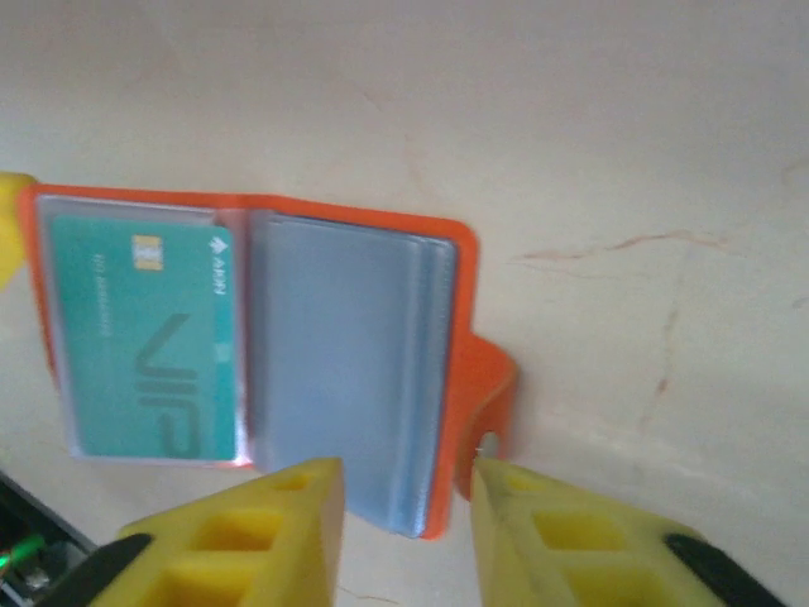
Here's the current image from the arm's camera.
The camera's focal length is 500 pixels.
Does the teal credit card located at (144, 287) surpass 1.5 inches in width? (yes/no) Yes
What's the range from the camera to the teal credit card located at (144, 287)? About 158 millimeters from the camera.
